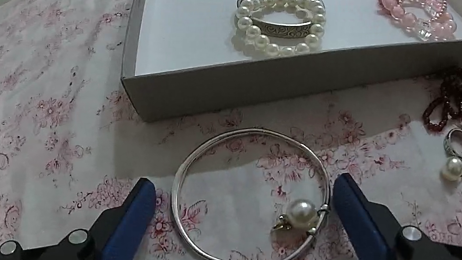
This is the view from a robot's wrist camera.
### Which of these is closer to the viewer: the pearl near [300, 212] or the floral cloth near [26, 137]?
the pearl

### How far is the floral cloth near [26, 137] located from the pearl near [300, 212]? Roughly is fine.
173 mm

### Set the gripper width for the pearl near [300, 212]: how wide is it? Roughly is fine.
12 mm

